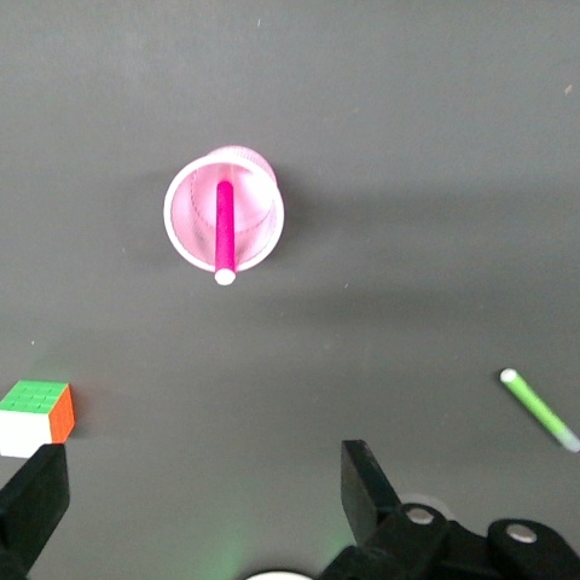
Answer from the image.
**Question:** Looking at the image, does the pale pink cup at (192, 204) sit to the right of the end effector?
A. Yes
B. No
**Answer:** B

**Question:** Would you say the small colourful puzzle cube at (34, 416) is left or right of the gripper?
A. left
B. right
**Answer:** A

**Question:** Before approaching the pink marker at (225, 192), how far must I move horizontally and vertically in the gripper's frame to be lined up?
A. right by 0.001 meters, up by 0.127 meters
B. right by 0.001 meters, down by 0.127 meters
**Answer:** A

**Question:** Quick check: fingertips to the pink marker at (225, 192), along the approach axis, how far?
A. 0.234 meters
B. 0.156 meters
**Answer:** A

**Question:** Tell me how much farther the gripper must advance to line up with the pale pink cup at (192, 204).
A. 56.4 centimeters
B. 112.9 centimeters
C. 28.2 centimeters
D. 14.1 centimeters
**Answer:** C

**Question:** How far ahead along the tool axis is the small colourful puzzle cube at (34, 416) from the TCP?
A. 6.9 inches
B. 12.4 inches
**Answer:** B

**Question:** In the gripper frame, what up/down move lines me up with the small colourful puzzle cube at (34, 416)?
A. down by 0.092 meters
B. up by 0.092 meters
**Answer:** A

